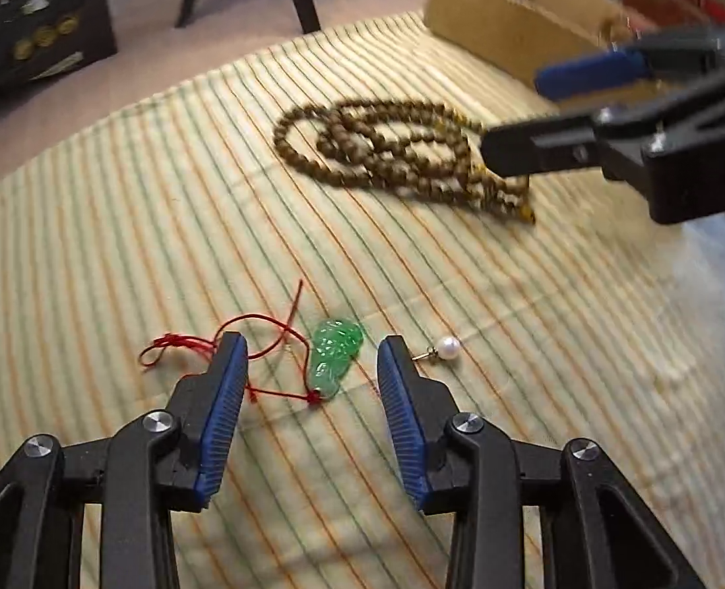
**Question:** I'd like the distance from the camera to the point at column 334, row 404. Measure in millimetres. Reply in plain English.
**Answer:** As far as I can tell, the point at column 334, row 404 is 136 millimeters from the camera.

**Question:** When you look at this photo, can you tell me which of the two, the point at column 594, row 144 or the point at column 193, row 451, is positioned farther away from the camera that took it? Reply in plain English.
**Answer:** Checking the point at column 594, row 144 against the point at column 193, row 451, the farther from the camera turns out to be the point at column 594, row 144.

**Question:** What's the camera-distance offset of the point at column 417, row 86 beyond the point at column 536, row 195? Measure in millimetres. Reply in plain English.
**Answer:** The depth offset of the point at column 417, row 86 relative to the point at column 536, row 195 is 33 millimeters.

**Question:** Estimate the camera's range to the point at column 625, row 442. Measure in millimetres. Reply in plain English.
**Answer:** From where the picture was taken, the point at column 625, row 442 is about 137 millimeters away.

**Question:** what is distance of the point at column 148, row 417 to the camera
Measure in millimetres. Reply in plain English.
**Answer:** The photo places the point at column 148, row 417 at a depth of 76 millimeters.

